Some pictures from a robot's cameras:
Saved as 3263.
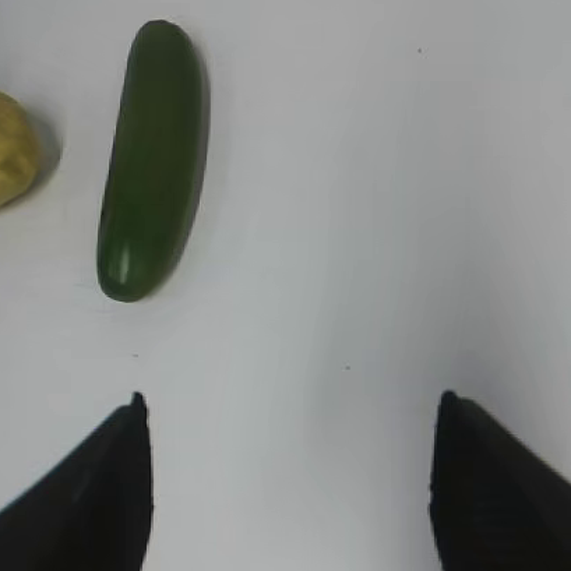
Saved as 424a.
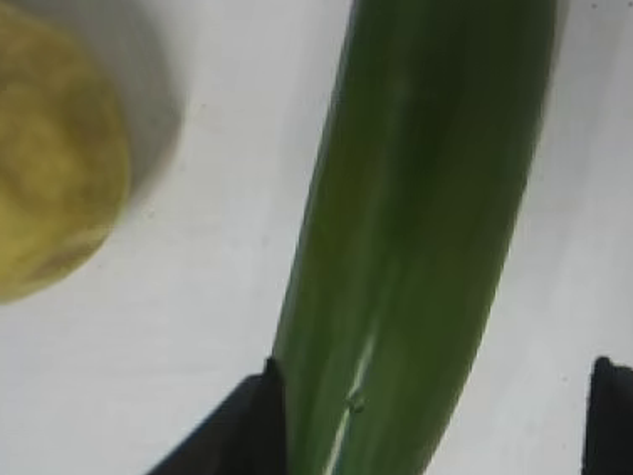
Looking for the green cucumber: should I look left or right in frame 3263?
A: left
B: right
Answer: A
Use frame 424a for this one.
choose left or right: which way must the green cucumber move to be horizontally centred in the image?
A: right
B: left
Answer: B
